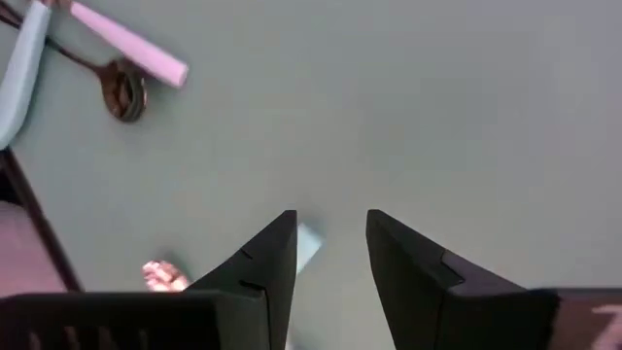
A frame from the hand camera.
### If the camera were centred on the mint-teal plastic spoon handle seen at (22, 69) and should pan to centre the dark shiny spoon seen at (120, 74), which pan direction would be an error, left or right?
left

### If the gripper needs to reach the mint-teal plastic spoon handle seen at (22, 69), does it go right or left from the camera's viewpoint?
left

